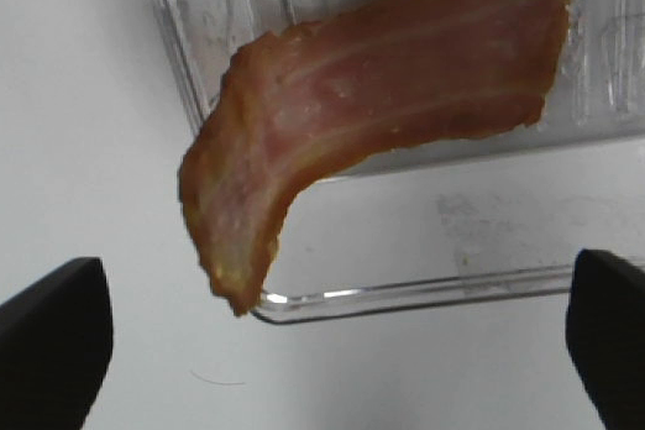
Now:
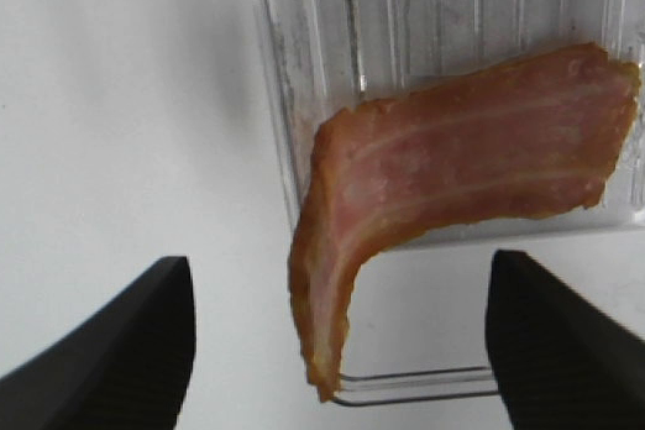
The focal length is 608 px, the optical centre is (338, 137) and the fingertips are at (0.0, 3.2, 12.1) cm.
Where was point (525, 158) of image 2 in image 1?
[460, 76]
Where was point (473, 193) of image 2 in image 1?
[411, 115]
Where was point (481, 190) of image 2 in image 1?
[418, 112]
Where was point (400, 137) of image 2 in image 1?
[331, 60]
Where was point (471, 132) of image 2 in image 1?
[402, 52]
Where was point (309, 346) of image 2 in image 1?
[209, 257]
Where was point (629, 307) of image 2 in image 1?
[566, 220]
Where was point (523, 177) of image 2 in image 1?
[460, 96]
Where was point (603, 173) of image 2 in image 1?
[541, 88]
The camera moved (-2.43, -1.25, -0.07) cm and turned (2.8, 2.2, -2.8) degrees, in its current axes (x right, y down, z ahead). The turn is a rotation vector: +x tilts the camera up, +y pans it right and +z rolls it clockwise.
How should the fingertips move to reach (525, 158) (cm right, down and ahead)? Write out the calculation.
Match in image 1: (460, 76)
Lens distortion: small
Corrected for the turn = (460, 76) rotated by (-2.8, -2.2, 2.8) degrees = (438, 112)
Shift in x = 438 − 525 = -87 px
Pixels from centre = 438 − 338 = 100 px
Depth = (focal length × move right − pixels from centre × move ahead) / shift = (608 × (-2.43) − 100 × (-0.07)) / (-87) = (-1477.44 − (-7)) / (-87) = -1470.44 / (-87) = 16.9 cm
Right of the camera = (x − centre x) × depth / focal length = (525 − 338) × 16.9 / 608 = 5.2 cm
Down from the camera = (y − centre y) × depth / focal length = (158 − 137) × 16.9 / 608 = 0.6 cm
From the fingertips = (right, down, depth) − fingertips = (5.2, 0.6, 16.9) − (0.0, 3.2, 12.1) = (5.2, -2.6, 4.8) cm
Between the fingers? no
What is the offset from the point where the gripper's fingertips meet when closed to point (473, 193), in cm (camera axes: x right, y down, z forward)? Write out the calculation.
Match in image 1: (411, 115)
Lens distortion: small
Corrected for the turn = (411, 115) rotated by (-2.8, -2.2, 2.8) degrees = (388, 148)
Shift in x = 388 − 473 = -85 px
Pixels from centre = 388 − 338 = 50 px
Depth = (focal length × move right − pixels from centre × move ahead) / shift = (608 × (-2.43) − 50 × (-0.07)) / (-85) = (-1477.44 − (-3.5)) / (-85) = -1473.94 / (-85) = 17.3 cm
Right of the camera = (x − centre x) × depth / focal length = (473 − 338) × 17.3 / 608 = 3.8 cm
Down from the camera = (y − centre y) × depth / focal length = (193 − 137) × 17.3 / 608 = 1.6 cm
From the fingertips = (right, down, depth) − fingertips = (3.8, 1.6, 17.3) − (0.0, 3.2, 12.1) = (3.8, -1.6, 5.2) cm
Between the fingers? no
